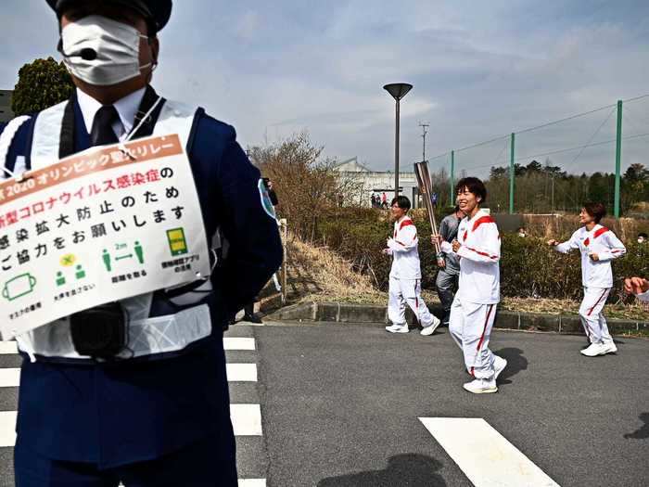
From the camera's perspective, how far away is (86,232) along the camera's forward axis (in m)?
1.54

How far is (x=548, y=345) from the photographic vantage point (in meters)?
7.94

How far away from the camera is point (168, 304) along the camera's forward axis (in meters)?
1.62

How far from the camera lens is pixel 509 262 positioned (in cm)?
1043

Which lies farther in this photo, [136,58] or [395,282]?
[395,282]

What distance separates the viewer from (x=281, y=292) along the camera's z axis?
9.58 metres

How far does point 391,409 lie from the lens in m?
5.09

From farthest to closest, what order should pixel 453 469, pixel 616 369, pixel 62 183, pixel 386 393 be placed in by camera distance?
pixel 616 369 → pixel 386 393 → pixel 453 469 → pixel 62 183

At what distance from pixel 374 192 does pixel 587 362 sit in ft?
51.8

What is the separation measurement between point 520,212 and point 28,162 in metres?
19.5

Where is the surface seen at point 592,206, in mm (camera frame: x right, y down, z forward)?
(3225, -446, 7324)

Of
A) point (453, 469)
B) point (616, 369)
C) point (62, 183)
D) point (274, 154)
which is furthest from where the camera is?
point (274, 154)

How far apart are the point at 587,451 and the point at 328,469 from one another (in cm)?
191

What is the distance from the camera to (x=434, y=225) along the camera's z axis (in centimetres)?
692

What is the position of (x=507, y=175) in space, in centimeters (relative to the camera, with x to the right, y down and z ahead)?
(619, -229, 2061)

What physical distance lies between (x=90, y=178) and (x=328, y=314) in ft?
25.3

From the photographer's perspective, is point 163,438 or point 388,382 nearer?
point 163,438

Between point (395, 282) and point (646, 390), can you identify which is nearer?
point (646, 390)

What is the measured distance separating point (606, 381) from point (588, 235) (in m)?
1.92

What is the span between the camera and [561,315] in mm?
9125

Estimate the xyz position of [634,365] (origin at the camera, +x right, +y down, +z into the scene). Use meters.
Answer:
(3.55, 1.39, 6.98)

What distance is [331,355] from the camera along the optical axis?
272 inches

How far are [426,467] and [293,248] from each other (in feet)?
32.3
